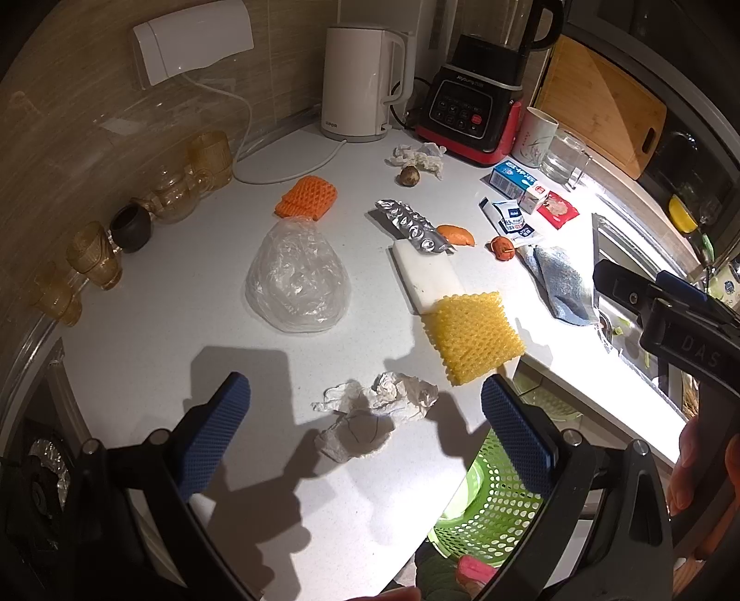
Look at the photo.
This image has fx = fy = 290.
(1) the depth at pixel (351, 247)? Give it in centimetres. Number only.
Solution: 36.1
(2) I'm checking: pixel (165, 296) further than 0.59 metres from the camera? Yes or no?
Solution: No.
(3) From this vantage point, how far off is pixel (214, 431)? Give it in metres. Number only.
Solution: 0.078
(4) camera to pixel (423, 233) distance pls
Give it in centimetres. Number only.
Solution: 34.7
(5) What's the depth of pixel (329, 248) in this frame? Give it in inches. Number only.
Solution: 12.7
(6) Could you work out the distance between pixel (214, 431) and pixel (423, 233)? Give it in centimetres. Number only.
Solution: 32.2
